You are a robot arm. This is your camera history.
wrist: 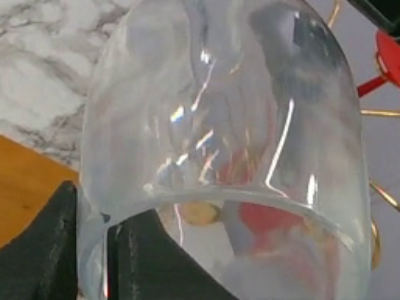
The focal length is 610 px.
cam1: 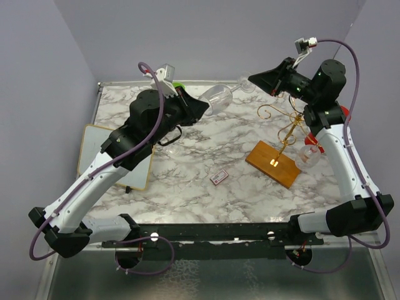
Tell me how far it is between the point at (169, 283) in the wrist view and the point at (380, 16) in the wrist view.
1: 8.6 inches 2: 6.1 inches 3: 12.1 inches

1: 8.6 inches

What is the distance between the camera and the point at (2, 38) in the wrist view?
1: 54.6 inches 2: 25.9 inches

2: 25.9 inches

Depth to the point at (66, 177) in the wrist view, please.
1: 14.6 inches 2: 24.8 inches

2: 24.8 inches

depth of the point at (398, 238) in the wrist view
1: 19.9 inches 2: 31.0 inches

2: 31.0 inches

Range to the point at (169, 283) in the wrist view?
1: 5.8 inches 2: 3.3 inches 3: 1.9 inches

2: 3.3 inches

